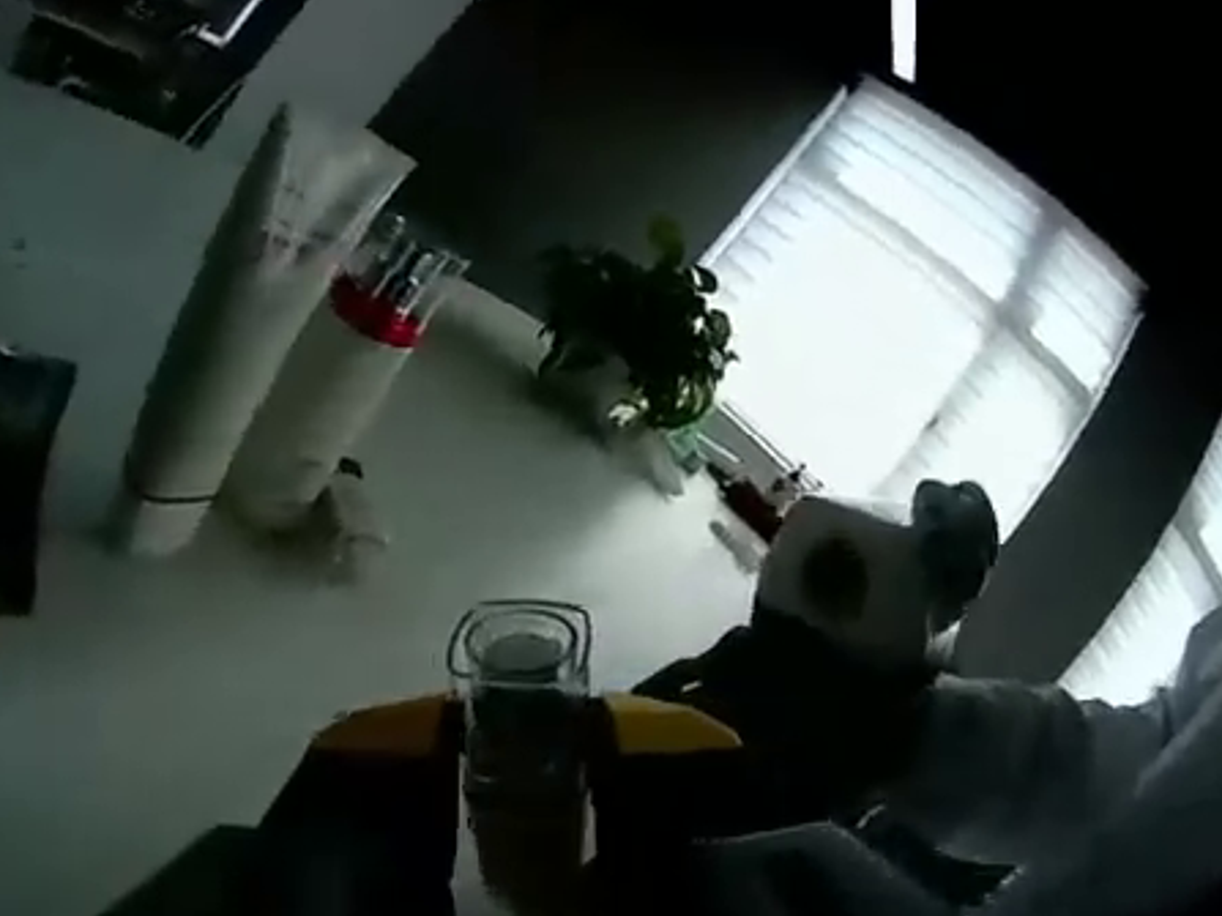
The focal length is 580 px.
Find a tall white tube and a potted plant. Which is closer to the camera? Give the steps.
Tall white tube: at (313, 187), depth ≈ 15.3 cm
Potted plant: at (635, 332), depth ≈ 90.8 cm
Comparison: 15.3 < 90.8
Closer: tall white tube
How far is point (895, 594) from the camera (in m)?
0.157
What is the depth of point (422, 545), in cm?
34.9
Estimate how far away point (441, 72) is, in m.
2.805
